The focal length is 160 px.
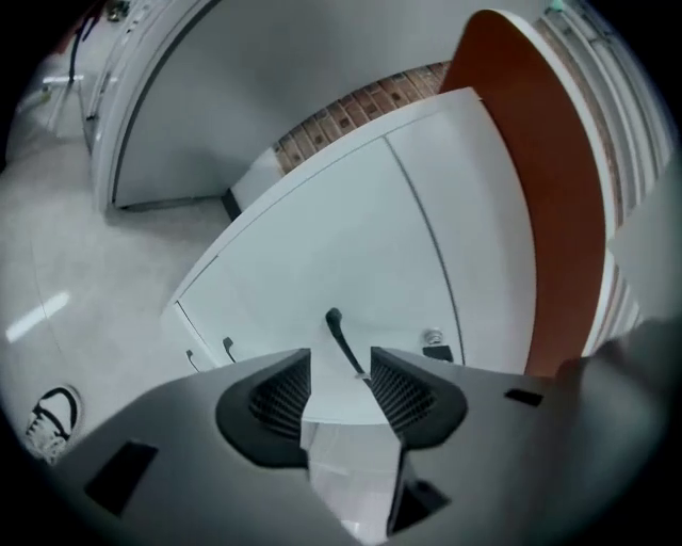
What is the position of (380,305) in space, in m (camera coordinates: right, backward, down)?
(0.028, -0.117, 0.024)

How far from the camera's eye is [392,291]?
0.11 metres

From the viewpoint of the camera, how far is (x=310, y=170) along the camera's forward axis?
101 mm

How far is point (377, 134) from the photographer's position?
0.08 meters

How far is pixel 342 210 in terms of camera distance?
0.10 m

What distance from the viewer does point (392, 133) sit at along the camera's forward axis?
7.7cm

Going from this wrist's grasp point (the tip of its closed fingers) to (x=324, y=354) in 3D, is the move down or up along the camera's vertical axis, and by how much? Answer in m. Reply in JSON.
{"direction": "down", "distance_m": 0.027}

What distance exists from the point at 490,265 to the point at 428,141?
0.09 meters

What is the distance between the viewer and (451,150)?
0.233 feet

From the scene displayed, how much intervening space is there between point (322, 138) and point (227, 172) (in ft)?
1.28

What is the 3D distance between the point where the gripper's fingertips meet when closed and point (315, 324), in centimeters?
4.3

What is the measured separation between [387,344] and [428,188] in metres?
0.12

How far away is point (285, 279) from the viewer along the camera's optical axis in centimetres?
13.3

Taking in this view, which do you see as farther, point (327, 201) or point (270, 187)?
point (270, 187)

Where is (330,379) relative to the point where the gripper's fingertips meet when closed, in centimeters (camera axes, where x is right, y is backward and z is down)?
(-2.1, -4.7, 6.2)

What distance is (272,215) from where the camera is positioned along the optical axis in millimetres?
119

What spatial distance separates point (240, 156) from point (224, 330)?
60.1cm

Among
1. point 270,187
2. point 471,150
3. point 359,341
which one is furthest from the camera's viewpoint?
point 270,187

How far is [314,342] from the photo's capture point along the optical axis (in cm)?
14.6

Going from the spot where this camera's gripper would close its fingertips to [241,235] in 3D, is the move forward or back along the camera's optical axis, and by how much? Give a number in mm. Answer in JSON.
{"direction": "forward", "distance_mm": 22}

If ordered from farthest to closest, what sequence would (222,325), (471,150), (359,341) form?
(222,325)
(359,341)
(471,150)

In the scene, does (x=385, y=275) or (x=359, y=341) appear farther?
(x=359, y=341)

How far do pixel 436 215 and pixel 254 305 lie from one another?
17.6cm

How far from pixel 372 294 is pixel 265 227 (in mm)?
101

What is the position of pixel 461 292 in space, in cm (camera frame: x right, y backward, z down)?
(8.2, -9.7, 1.4)

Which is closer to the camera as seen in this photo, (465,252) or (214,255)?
(465,252)

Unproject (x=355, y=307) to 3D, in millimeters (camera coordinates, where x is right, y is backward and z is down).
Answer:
(10, -123, 27)
